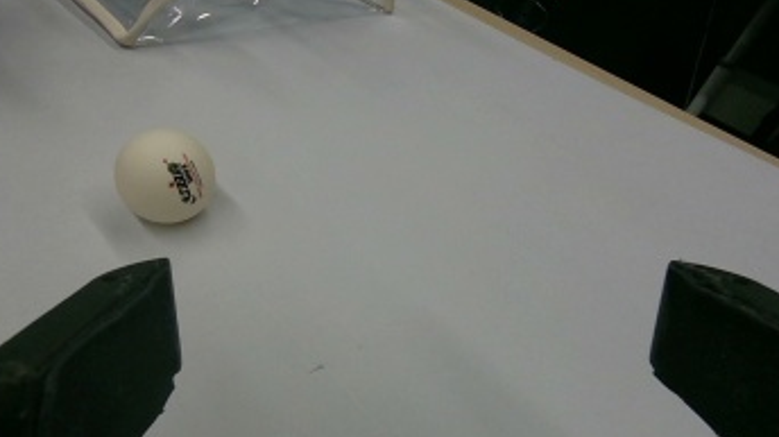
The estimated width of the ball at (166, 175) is 3.9 centimeters.
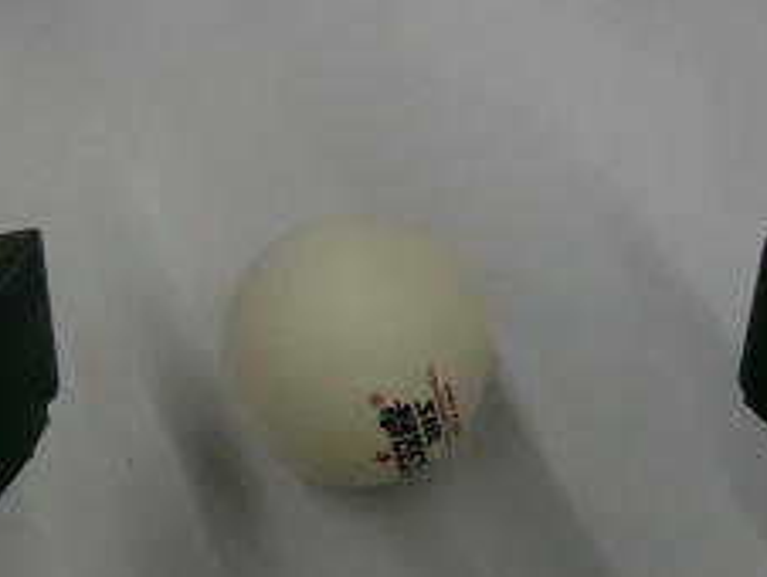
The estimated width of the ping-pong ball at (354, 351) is 3.8 centimeters.
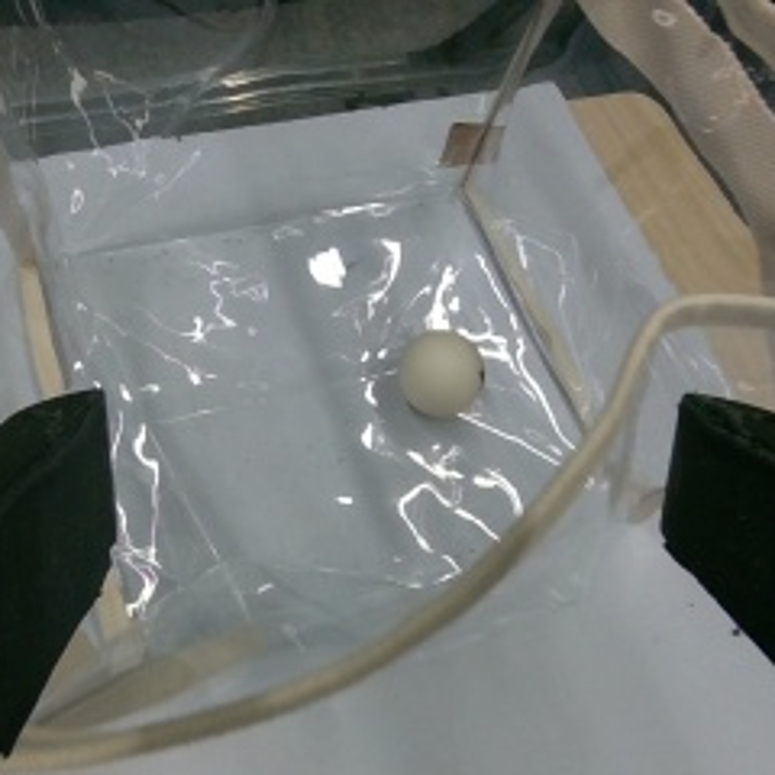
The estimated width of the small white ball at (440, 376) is 4.1 centimeters.
